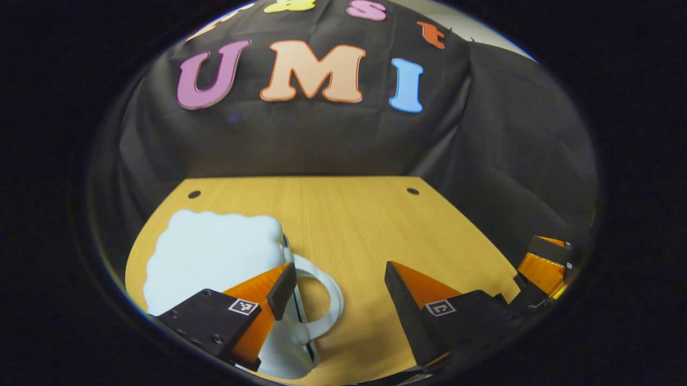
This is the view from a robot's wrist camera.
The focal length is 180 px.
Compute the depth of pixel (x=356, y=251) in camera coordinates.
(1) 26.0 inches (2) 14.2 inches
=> (2)
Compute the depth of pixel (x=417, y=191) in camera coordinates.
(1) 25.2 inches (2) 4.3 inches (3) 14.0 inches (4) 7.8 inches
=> (1)
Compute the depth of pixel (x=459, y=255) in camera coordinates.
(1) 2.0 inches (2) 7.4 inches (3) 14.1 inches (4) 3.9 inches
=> (3)
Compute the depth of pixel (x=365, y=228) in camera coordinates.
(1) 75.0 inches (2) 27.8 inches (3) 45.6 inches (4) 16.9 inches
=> (4)
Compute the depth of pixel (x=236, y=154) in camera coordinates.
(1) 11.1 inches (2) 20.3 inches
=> (2)
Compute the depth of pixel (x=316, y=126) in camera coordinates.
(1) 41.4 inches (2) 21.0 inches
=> (2)
